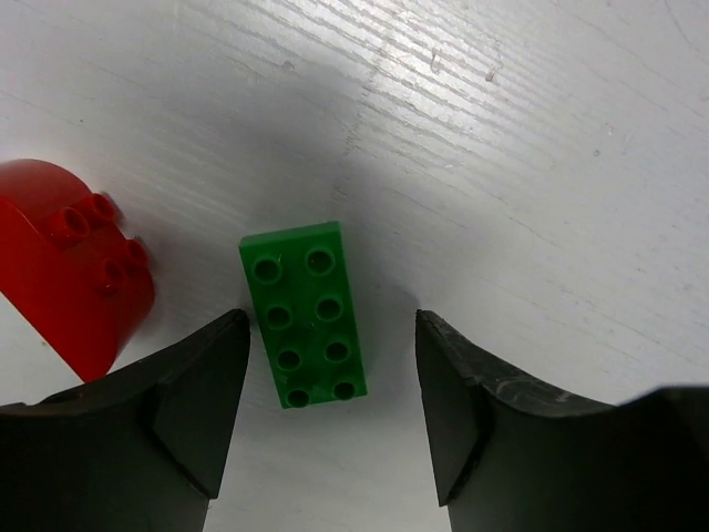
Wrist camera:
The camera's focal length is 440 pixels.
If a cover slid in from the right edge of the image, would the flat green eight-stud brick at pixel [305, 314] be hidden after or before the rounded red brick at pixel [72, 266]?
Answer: Before
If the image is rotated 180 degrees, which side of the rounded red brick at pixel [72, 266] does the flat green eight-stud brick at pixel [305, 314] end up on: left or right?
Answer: Left
